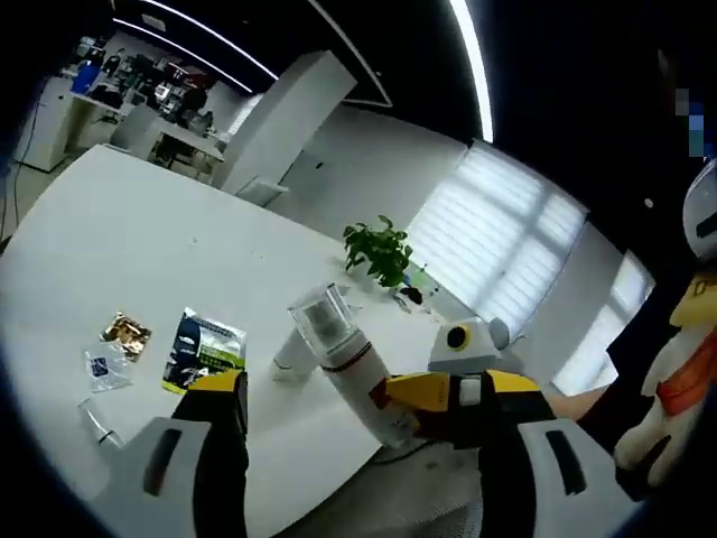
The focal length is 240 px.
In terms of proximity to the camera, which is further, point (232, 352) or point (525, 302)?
point (525, 302)

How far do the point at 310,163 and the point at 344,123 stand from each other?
87.7 centimetres

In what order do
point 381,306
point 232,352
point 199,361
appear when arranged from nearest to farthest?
point 199,361, point 232,352, point 381,306

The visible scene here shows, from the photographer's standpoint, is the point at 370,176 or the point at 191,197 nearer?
the point at 191,197

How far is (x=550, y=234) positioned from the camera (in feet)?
6.464

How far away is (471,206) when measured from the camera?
2.425m

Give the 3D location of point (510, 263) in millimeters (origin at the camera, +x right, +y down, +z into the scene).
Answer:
(1549, -50, 2169)

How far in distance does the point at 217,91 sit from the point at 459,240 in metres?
5.828

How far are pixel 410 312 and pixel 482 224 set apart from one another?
5.360 ft

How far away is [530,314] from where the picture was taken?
78.24 inches

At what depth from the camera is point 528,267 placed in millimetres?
2070

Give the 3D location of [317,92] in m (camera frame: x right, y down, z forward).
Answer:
(-0.602, -2.277, 2.401)

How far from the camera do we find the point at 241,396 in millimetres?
83

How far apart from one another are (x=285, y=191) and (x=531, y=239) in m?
2.421

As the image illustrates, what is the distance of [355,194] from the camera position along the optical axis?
3.033 metres

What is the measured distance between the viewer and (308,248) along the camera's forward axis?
112.5 centimetres

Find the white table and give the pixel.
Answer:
(134, 248)

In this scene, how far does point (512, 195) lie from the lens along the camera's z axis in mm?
2217
